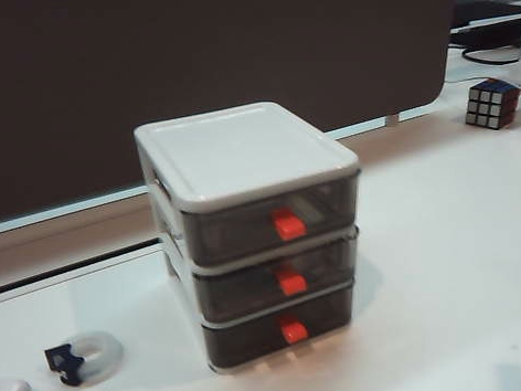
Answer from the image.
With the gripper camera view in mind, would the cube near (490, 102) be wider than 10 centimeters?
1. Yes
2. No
2
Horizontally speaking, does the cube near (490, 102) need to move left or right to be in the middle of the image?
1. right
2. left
2
